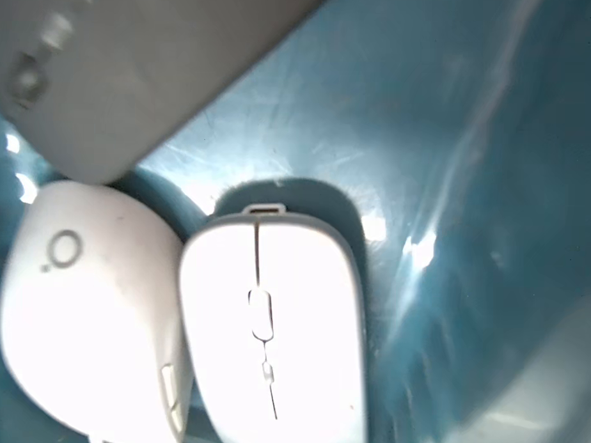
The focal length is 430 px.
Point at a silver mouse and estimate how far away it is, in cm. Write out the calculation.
Location: (277, 337)
Edges: (188, 346), (365, 337)
Size in pixels = √((365 − 188)² + (346 − 337)²) = 177 px
Physical size ≈ 5.5 cm
Depth = focal length × physical size / size in pixels = 430 × 5.5 / 177 = 13.4 cm
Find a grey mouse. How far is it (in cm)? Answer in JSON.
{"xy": [153, 0], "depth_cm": 8.7}
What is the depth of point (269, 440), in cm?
15.2
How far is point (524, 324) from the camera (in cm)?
8.6
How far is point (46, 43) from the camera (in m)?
0.094
